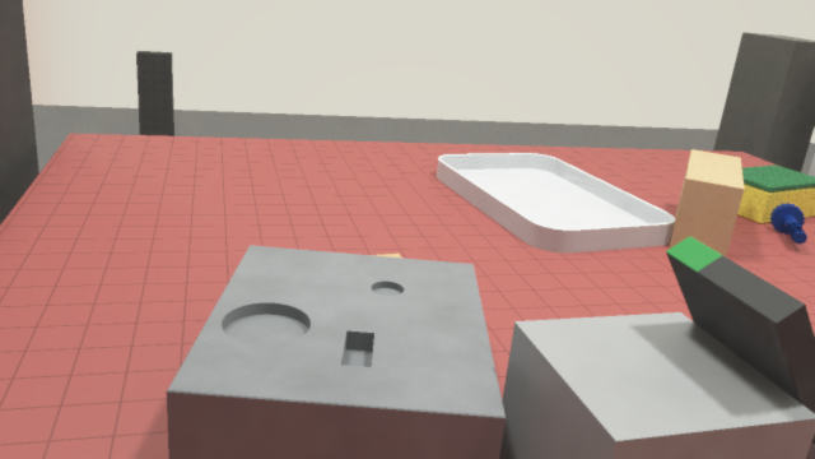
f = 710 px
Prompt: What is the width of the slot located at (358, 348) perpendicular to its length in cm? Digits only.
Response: 1.3

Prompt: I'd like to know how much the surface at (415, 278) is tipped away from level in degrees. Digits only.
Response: 0

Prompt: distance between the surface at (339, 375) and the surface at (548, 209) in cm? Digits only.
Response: 42.8

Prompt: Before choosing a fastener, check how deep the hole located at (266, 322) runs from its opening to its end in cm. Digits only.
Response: 0.6

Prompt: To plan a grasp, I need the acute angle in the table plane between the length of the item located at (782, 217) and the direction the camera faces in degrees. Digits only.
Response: 15

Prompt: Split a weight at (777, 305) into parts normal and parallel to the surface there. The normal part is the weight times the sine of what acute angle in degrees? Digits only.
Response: 56

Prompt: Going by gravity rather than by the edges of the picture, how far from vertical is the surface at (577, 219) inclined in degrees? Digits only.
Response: 90

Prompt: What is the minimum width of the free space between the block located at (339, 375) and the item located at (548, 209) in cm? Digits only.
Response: 17.8

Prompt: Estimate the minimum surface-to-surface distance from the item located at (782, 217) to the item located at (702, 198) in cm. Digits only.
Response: 3.8

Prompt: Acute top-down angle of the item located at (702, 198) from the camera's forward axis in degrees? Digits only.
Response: 21

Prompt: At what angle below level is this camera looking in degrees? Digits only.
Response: 20

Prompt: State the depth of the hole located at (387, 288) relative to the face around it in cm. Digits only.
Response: 0.4

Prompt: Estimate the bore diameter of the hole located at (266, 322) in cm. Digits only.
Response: 4.1

